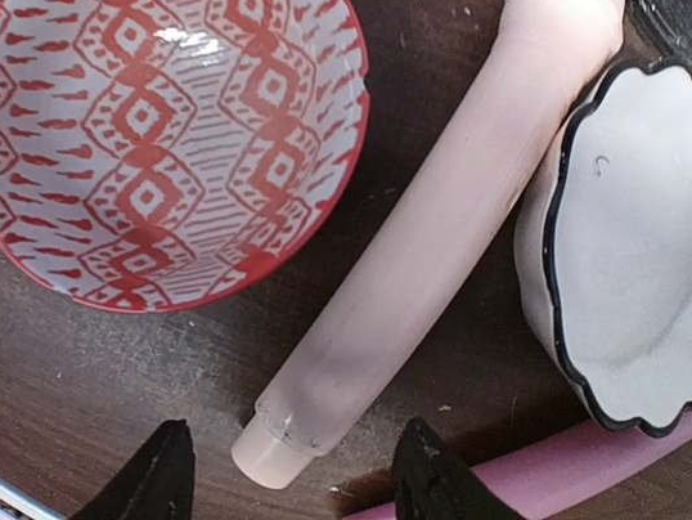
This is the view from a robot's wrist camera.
To push the cream microphone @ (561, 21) off the farther of the photo's left and right edges, which side of it do I poke, left or right? Answer: Right.
Would an arrow drawn from the gripper pointing away from the cream microphone aim to the left or right? Answer: Left.
